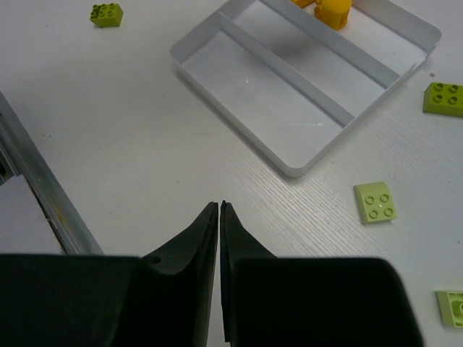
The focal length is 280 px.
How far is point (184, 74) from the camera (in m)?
0.422
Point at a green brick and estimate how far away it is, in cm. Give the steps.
Location: (443, 97)
Opposite edges: (442, 113), (446, 84)
Apparent span = √((446 - 442)² + (113 - 84)²) = 29 px
True span ≈ 3.6 cm
Depth = focal length × true span / apparent span = 280 × 3.6 / 29 = 34.8 cm
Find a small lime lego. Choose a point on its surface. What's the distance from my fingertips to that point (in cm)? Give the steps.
Where the fingertips would meet: pixel (219, 209), depth ≈ 14.9 cm
Small lime lego: pixel (105, 16), depth ≈ 48.1 cm
Forward = object depth - fingertip depth = 48.1 - 14.9 = 33.2 cm
Right of the fingertips ≈ -21.1 cm
Down from the fingertips ≈ -29.4 cm
Distance = √(forward² + right² + down²) = √(33.2² + (-21.1)² + (-29.4)²) = 49.1 cm
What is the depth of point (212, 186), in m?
0.374
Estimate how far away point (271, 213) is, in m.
0.350
